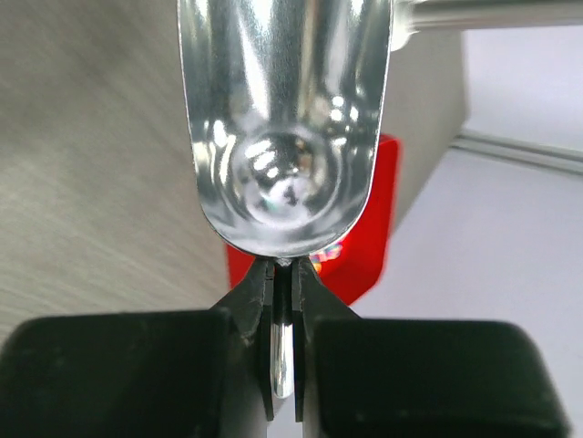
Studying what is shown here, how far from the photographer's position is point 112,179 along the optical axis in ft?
0.744

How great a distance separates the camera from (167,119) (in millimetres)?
240

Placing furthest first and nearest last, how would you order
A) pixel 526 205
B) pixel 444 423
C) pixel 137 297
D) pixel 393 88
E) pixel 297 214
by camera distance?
pixel 526 205 > pixel 393 88 > pixel 137 297 > pixel 297 214 > pixel 444 423

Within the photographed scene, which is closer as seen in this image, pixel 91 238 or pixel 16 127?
pixel 16 127

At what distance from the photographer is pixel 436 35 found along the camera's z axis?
1.508 ft

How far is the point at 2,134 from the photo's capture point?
18.0cm

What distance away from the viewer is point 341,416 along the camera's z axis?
0.091ft

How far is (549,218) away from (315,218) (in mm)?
558

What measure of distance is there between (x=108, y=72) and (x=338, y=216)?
0.178m

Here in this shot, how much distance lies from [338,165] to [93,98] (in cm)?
17.2

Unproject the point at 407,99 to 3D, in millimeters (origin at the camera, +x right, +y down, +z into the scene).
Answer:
(149, -155, 460)

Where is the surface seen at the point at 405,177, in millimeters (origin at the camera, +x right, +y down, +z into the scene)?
(169, -61, 531)

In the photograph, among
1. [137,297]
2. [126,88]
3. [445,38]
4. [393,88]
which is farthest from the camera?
[445,38]

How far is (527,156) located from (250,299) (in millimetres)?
641

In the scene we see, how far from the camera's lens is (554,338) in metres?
0.440

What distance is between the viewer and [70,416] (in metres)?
0.027

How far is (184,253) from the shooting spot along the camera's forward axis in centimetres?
28.7

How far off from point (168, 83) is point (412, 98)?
0.341 meters

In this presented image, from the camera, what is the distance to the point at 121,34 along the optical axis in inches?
8.01

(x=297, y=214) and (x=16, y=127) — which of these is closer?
(x=297, y=214)

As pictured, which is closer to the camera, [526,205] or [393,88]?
[393,88]

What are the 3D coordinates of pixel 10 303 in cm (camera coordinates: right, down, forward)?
(-16.7, 5.0, 20.8)

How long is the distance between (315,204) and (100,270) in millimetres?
197
